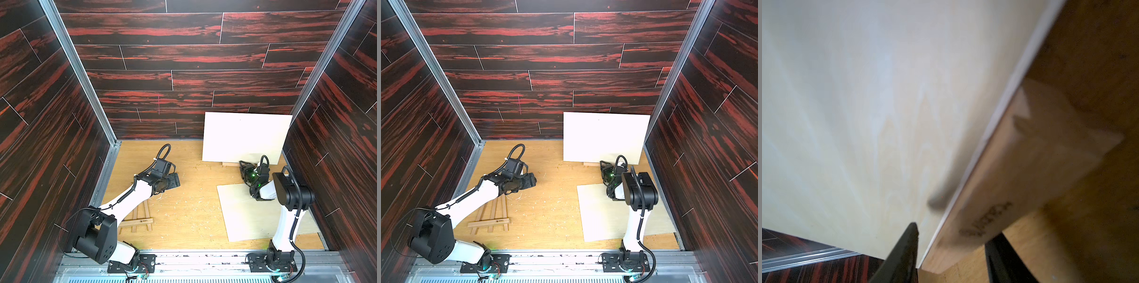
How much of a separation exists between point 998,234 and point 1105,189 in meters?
0.049

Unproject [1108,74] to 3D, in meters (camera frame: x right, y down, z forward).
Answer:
(0.061, -0.024, 0.063)

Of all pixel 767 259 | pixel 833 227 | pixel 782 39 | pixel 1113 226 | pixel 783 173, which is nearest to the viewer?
pixel 782 39

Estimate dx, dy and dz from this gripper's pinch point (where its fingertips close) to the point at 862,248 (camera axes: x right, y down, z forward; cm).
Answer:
(-10.8, 6.9, 9.2)

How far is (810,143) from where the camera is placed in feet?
0.229

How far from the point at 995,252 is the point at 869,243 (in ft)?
0.495

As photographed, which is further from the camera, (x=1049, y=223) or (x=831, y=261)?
(x=831, y=261)

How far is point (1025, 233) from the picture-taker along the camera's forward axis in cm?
10.5

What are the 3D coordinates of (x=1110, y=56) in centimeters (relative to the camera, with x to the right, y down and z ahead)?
(6.1, -3.0, 6.2)

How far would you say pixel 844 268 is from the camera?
0.741 metres

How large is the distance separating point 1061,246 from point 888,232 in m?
0.123

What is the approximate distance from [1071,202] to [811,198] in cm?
15.8

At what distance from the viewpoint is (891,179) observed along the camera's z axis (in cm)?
8.4

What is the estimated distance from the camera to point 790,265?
661mm

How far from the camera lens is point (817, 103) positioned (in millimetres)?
54

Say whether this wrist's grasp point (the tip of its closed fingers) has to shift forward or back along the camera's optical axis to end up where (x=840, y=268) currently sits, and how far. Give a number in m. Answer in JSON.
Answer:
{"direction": "forward", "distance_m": 0.643}

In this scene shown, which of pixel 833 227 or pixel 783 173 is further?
pixel 833 227

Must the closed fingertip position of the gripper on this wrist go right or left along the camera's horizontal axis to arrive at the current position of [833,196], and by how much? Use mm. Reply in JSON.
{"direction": "left", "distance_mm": 80}

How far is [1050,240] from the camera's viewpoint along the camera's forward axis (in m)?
0.089

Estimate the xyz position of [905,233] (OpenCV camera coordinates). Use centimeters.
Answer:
(-2.3, 4.4, 8.1)

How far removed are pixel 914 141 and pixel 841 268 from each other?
1017 mm

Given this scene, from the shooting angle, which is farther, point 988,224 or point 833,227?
point 833,227

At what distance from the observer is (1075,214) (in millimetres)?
76

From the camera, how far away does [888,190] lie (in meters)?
0.091

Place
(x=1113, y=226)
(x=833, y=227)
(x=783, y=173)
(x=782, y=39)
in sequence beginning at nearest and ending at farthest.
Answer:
(x=782, y=39) → (x=1113, y=226) → (x=783, y=173) → (x=833, y=227)

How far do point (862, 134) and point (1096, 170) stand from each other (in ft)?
0.317

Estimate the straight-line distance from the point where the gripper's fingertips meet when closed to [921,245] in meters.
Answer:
0.065
